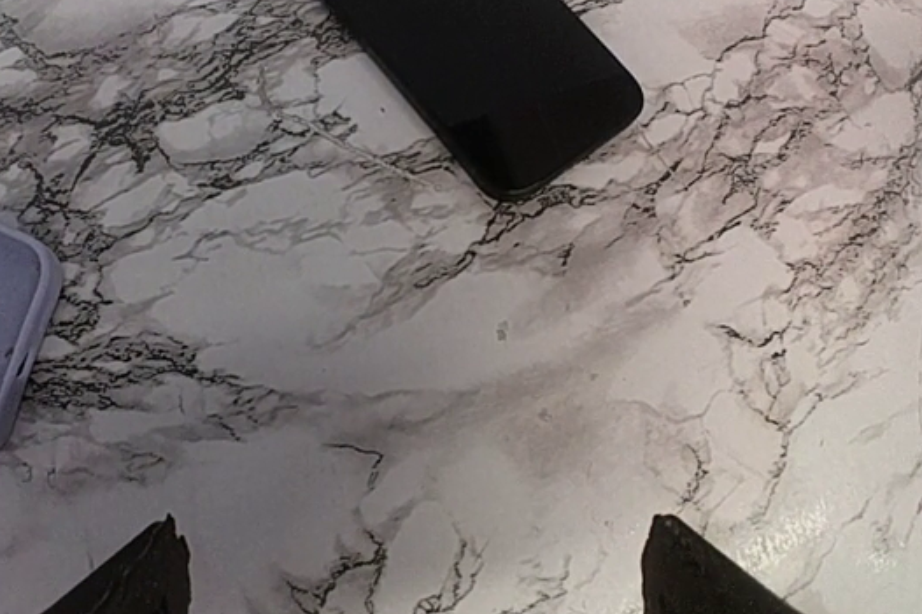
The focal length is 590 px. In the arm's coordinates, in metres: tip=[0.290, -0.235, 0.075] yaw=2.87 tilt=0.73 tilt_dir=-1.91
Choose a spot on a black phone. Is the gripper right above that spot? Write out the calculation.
Black phone: pixel (496, 64)
Going straight down, the gripper lands at: (402, 509)
Offset right in the image ≈ 0.034 m
Offset up in the image ≈ 0.140 m
Image right, in the arm's axes = (cos(yaw), sin(yaw)) = (cos(2.87), sin(2.87)) = (-0.963, 0.268)
Image up, in the arm's axes = (-sin(yaw), cos(yaw)) = (-0.268, -0.963)
Move = offset right × image right + offset up × image up = 0.034 × (-0.963, 0.268) + 0.140 × (-0.268, -0.963) = (-0.070, -0.126) m
Goal = tip + move = (0.290, -0.235) + (-0.070, -0.126) = (0.220, -0.361) m
Length of the move = √((-0.070)² + (-0.126)²) = 0.144 m
Lined up (within 0.02 m)? 0.144 ≥ 0.02, so no
